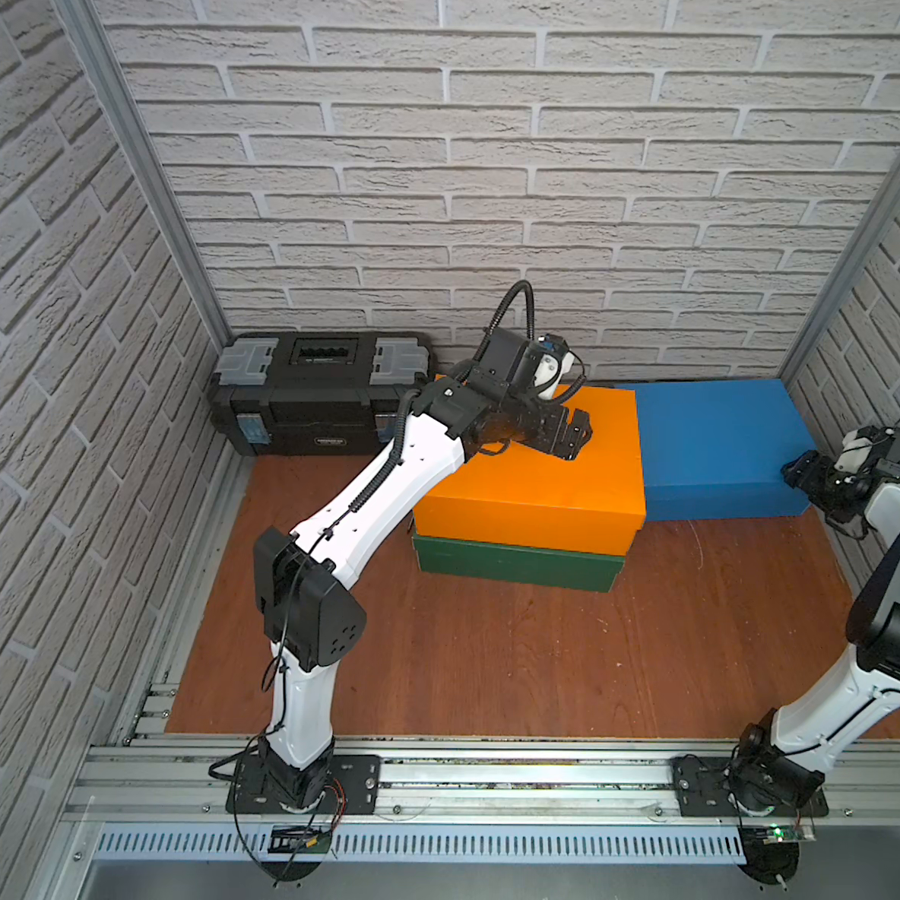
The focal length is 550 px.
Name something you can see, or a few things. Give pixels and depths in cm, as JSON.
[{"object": "black plastic toolbox", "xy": [269, 393], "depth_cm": 99.0}, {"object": "green shoebox", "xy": [444, 556], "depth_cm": 89.6}]
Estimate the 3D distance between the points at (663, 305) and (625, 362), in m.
0.154
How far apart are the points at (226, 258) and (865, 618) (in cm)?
109.7
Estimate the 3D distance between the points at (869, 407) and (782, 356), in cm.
25.8
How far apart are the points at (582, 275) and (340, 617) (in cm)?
79.9
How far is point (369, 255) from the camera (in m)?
1.015
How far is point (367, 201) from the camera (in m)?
0.933
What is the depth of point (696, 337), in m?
1.158
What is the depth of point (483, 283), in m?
1.058
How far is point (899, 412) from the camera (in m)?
0.896
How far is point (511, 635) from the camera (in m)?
0.892
